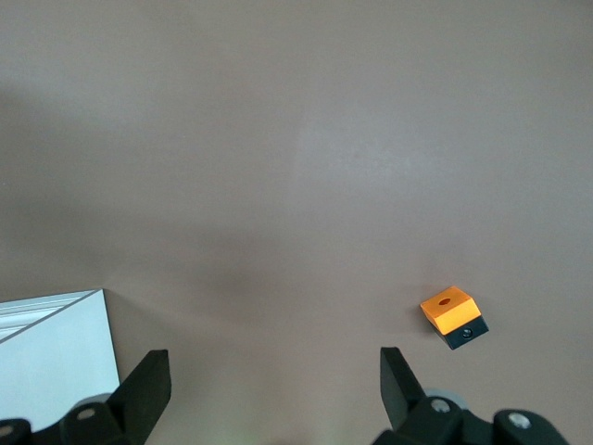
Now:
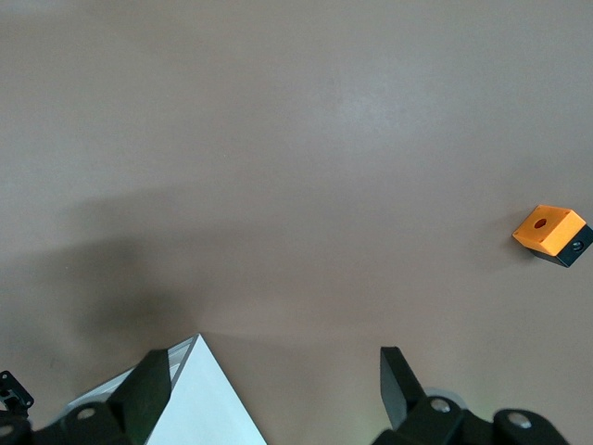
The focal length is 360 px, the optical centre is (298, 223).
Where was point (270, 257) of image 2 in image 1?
[192, 242]
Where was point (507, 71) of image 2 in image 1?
[460, 155]
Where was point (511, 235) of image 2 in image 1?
[419, 305]
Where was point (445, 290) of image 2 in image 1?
[342, 333]
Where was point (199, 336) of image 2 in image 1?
[100, 291]
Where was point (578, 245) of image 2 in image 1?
[468, 332]
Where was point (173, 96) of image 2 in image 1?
[158, 68]
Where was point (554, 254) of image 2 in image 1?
[443, 333]
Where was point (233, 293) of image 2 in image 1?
[147, 263]
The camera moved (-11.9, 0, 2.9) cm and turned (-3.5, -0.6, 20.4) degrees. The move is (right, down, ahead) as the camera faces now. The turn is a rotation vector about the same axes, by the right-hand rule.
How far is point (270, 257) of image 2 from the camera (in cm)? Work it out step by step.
In image 1: (192, 242)
Lens distortion: small
Without the rotation = (192, 242) rotated by (3.5, 0.6, -20.4) degrees = (206, 255)
Parallax in x = 206 - 270 = -64 px
Pixels from centre = 206 - 298 = -92 px
Depth = (focal length * move right - pixels from centre * move ahead) / parallax = (360 * (-11.9) - (-92) * 2.9) / (-64) = (-4284 - (-266.8)) / (-64) = -4017.2 / (-64) = 62.8 cm
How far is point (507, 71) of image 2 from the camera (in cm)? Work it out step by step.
In image 1: (460, 155)
Lens distortion: small
Without the rotation = (460, 155) rotated by (3.5, 0.6, -20.4) degrees = (429, 78)
Parallax in x = 429 - 507 = -78 px
Pixels from centre = 429 - 298 = 131 px
Depth = (focal length * move right - pixels from centre * move ahead) / parallax = (360 * (-11.9) - 131 * 2.9) / (-78) = (-4284 - 379.9) / (-78) = -4663.9 / (-78) = 59.8 cm
